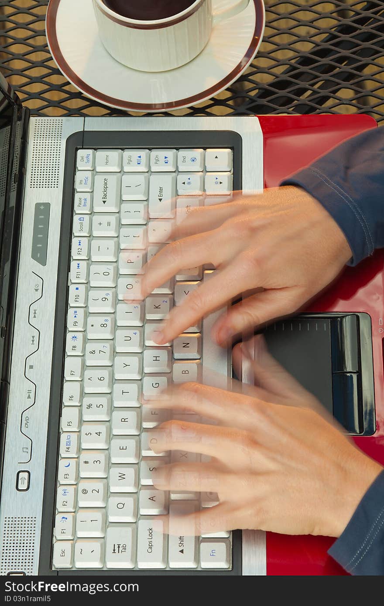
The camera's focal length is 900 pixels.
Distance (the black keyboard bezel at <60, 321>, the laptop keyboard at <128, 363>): 5.7 cm
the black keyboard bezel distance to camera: 62.7 cm
